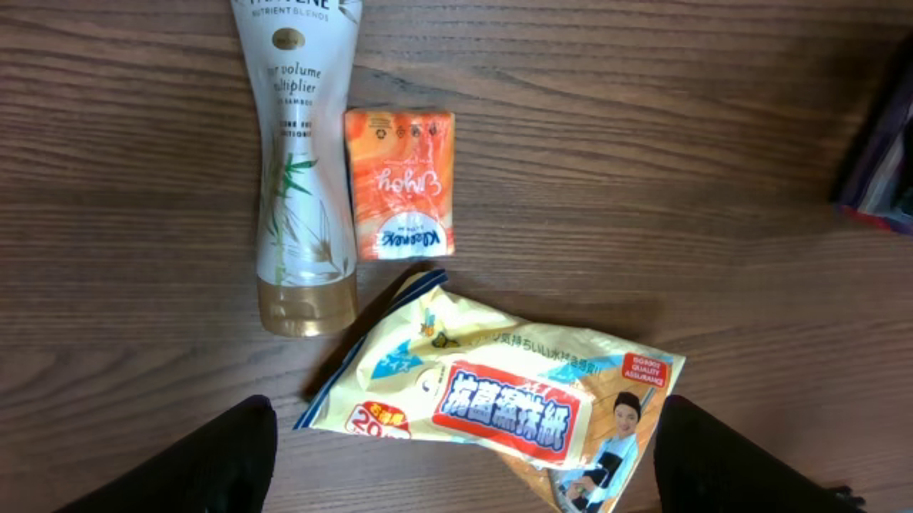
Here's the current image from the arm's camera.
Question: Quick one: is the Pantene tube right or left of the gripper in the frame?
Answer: Left

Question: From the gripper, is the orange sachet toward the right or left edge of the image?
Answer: Left

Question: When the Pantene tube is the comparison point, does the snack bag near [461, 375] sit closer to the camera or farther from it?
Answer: Farther

